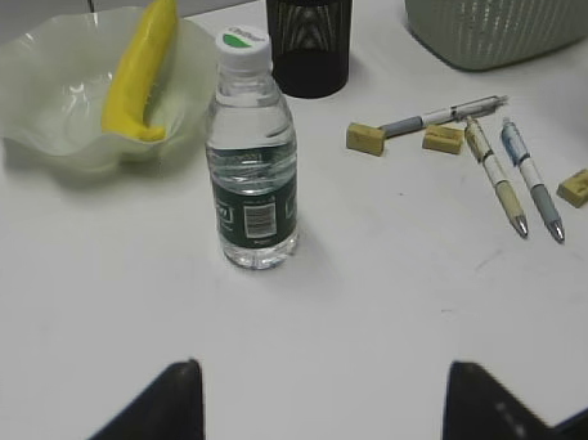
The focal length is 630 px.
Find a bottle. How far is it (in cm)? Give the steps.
Position in the image: (254, 164)
Endpoints: (206, 148), (296, 148)
Size in pixels = 296 - 206 = 90 px
True size: about 5.6 cm
Depth = focal length * true size / size in pixels = 630 * 5.6 / 90 = 39.2 cm
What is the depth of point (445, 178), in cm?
52.2
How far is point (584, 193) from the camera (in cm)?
49.0
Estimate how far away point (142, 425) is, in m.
0.092
